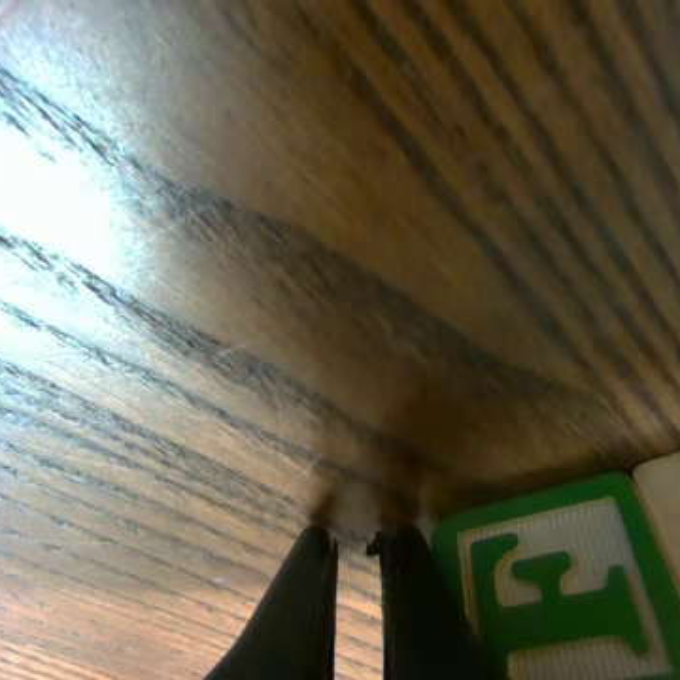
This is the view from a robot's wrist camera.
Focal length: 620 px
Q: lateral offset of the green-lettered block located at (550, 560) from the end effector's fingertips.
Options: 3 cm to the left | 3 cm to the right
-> 3 cm to the right
